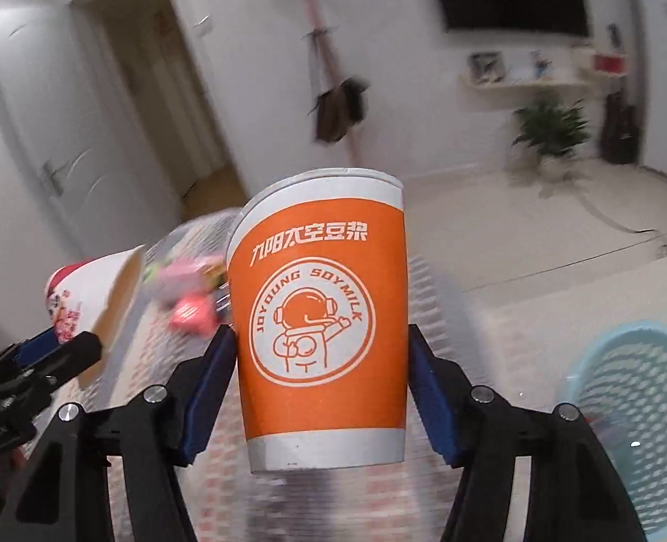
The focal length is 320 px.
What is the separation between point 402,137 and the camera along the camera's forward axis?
1661 mm

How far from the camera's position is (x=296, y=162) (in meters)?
1.786

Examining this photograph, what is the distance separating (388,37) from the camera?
4.206 feet

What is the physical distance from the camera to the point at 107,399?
263 millimetres

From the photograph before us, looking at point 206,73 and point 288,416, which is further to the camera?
point 206,73

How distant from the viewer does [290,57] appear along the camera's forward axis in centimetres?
136.7

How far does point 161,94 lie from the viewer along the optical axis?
253.4 cm

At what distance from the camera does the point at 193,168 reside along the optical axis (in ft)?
10.191

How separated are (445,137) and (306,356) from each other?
1865 millimetres

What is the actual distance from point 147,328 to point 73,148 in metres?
1.704

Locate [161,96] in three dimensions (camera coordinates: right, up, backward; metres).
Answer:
(-1.766, 1.783, -2.552)

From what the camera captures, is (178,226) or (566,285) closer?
(566,285)

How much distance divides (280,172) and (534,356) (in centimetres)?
181.6

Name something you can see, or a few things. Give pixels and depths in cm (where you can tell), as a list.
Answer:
- panda cup (86,290): 14.0 cm
- upright orange soymilk cup (322,280): 9.8 cm
- pink packet (191,316): 29.2 cm
- light blue mesh basket (651,424)

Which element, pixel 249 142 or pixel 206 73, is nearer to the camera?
pixel 206 73

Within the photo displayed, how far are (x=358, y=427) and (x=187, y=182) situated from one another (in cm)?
342.2

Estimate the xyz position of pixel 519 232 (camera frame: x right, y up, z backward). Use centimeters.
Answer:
(89.7, 17.3, -132.8)

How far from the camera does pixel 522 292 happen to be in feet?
3.585
